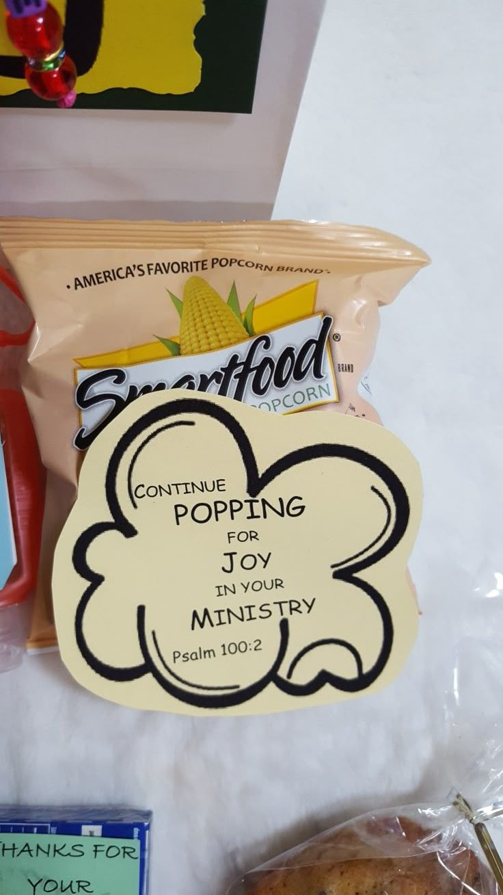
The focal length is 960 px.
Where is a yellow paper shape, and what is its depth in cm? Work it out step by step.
Position in the image: (238, 560)
Endpoints: (52, 581), (415, 535)
Size in pixels = sqrt((415 - 52)^2 + (581 - 535)^2) = 366 px
True size: about 10.7 cm
Distance from the camera = focal length * true size / size in pixels = 960 * 10.7 / 366 = 28.1 cm
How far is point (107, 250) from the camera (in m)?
0.279
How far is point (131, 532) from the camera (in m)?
0.278
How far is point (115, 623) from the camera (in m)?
0.280
